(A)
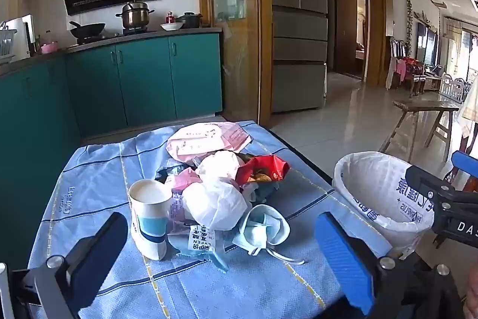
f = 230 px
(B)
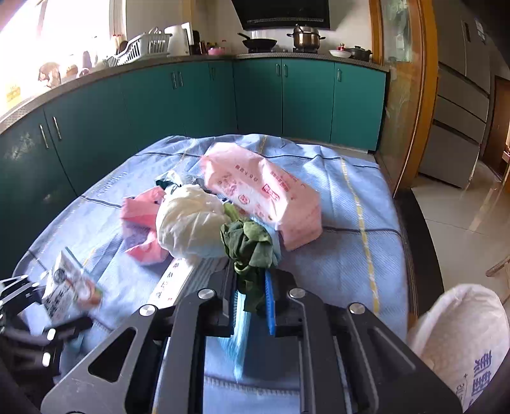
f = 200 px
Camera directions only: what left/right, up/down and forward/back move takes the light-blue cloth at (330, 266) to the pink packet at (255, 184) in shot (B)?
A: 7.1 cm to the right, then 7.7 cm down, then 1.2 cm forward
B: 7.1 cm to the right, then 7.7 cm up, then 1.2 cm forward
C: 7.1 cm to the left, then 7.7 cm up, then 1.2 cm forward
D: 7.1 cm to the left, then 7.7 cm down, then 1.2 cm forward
C
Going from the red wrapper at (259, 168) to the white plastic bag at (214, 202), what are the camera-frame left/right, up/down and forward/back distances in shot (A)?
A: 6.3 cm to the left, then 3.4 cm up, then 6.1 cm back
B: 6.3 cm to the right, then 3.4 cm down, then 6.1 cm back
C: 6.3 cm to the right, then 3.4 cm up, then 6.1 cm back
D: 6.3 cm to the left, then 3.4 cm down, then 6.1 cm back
D
